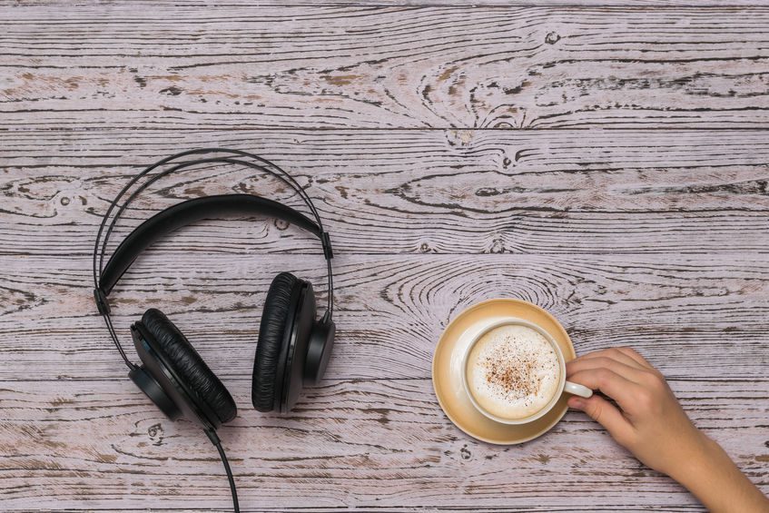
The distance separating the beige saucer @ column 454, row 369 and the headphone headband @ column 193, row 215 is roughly 255 mm.
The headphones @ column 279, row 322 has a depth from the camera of 729 mm.
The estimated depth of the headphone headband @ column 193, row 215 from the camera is 800 mm.
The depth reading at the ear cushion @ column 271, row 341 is 729 mm.
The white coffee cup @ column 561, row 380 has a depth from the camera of 753 mm.
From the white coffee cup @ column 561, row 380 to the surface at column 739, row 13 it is 368 mm.
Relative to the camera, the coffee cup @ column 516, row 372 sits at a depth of 768 mm.
